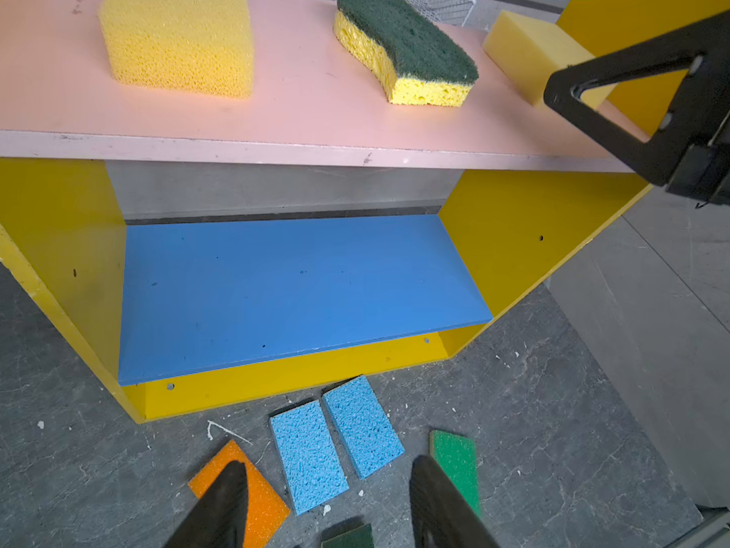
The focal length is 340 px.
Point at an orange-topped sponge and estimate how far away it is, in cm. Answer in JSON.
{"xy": [268, 511], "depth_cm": 41.6}
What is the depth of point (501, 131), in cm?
24.5
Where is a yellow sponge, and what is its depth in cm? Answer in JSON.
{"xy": [175, 43], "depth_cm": 16.3}
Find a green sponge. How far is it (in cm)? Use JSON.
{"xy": [450, 448], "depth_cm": 51.0}
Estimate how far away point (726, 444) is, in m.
0.58
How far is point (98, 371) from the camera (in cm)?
31.4
